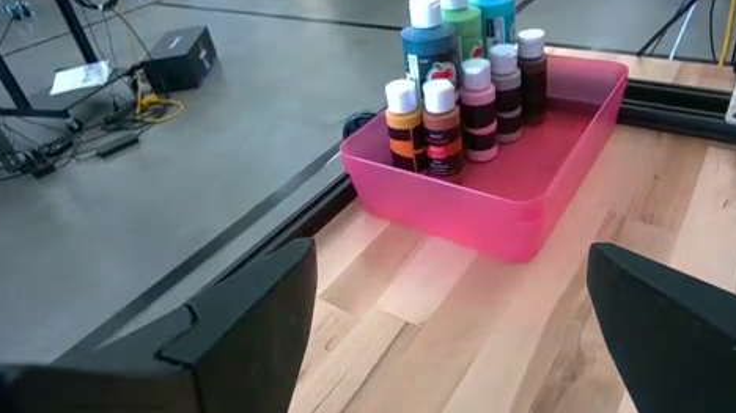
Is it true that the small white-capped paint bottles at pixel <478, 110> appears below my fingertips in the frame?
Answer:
No
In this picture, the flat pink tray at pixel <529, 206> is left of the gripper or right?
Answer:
Right
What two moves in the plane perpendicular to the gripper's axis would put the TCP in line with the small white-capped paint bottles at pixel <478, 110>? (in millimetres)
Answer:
Right 56 millimetres, then down 54 millimetres
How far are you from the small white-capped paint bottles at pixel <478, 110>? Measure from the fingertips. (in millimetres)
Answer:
384 millimetres
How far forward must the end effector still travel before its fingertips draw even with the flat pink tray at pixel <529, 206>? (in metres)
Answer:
0.23 metres
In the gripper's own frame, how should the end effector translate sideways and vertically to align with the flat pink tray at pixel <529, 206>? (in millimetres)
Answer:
Right 73 millimetres, then down 87 millimetres
